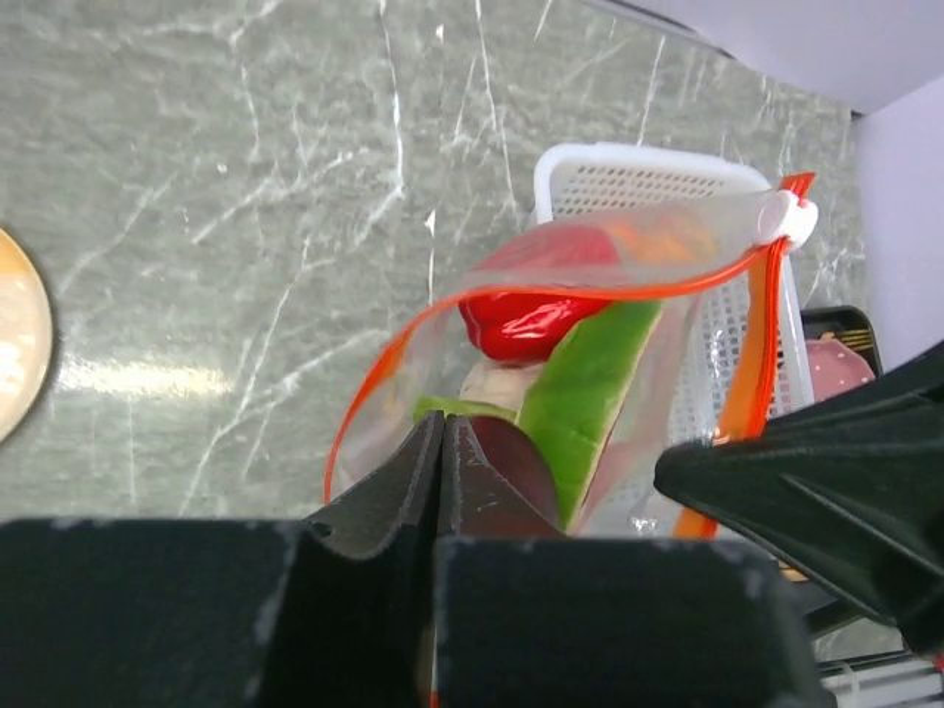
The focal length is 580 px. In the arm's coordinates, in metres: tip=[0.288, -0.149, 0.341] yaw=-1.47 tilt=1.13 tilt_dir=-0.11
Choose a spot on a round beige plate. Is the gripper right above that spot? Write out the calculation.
Round beige plate: pixel (24, 303)
Going straight down, the gripper lands at: (291, 457)
Error right in the image ≈ -0.184 m
Error up in the image ≈ 0.098 m
Image right, in the arm's axes = (cos(yaw), sin(yaw)) = (cos(-1.47), sin(-1.47)) = (0.101, -0.995)
Image up, in the arm's axes = (-sin(yaw), cos(yaw)) = (0.995, 0.101)
Move = error right × image right + error up × image up = -0.184 × (0.101, -0.995) + 0.098 × (0.995, 0.101) = (0.079, 0.193) m
Target = tip + move = (0.288, -0.149) + (0.079, 0.193) = (0.367, 0.044) m
Length of the move = √(0.079² + 0.193²) = 0.209 m
Lined up (within 0.02 m)? 0.209 ≥ 0.02, so no
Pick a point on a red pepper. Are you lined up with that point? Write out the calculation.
Red pepper: pixel (516, 328)
Going straight down, the gripper lands at: (291, 457)
Error right in the image ≈ 0.077 m
Error up in the image ≈ 0.061 m
Image right, in the arm's axes = (cos(yaw), sin(yaw)) = (cos(-1.47), sin(-1.47)) = (0.101, -0.995)
Image up, in the arm's axes = (-sin(yaw), cos(yaw)) = (0.995, 0.101)
Move = error right × image right + error up × image up = 0.077 × (0.101, -0.995) + 0.061 × (0.995, 0.101) = (0.068, -0.070) m
Target = tip + move = (0.288, -0.149) + (0.068, -0.070) = (0.356, -0.219) m
Length of the move = √(0.068² + (-0.070)²) = 0.098 m
Lined up (within 0.02 m)? 0.098 ≥ 0.02, so no
